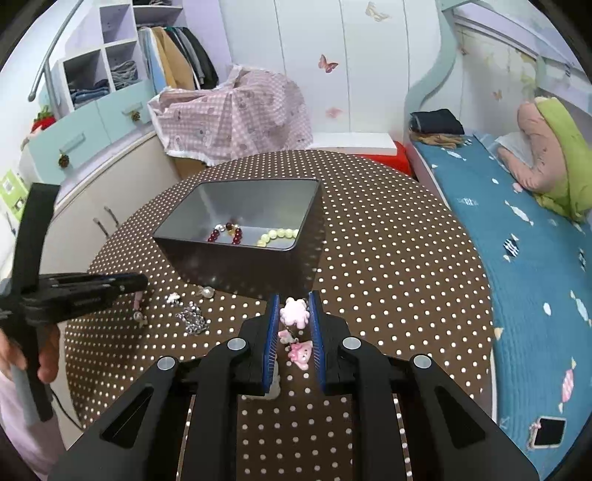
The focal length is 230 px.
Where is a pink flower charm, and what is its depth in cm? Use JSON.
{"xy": [293, 314], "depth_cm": 13.6}
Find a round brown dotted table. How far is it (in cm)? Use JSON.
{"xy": [389, 259], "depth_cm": 21.1}
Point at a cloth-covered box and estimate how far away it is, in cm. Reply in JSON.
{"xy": [232, 114], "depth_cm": 75.2}
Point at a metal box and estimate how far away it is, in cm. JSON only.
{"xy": [236, 255], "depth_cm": 16.4}
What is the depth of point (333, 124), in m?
1.398
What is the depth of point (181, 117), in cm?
80.3
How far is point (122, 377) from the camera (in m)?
0.152
